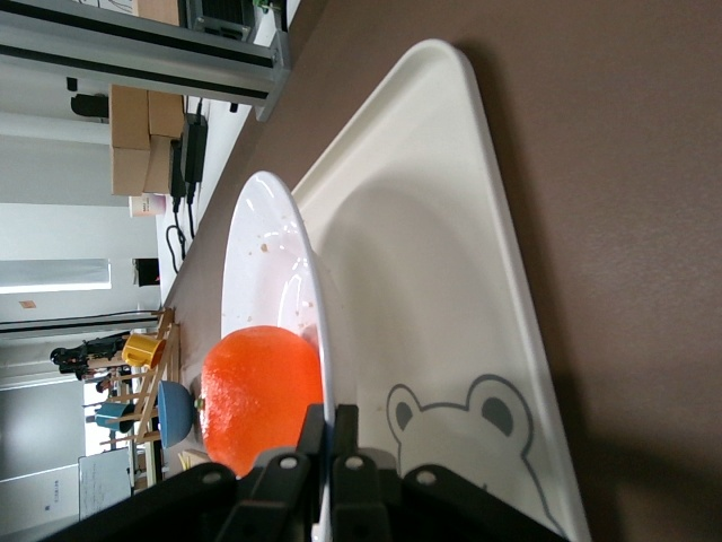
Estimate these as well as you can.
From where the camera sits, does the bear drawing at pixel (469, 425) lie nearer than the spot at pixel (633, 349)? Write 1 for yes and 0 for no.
0
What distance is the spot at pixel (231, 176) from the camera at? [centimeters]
55.1 centimeters.
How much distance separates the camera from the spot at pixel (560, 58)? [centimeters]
15.5 centimeters.
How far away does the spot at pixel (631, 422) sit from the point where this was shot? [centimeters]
13.8 centimeters.
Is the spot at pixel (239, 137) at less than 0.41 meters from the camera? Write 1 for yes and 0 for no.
0
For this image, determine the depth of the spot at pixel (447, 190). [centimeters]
20.4 centimeters.
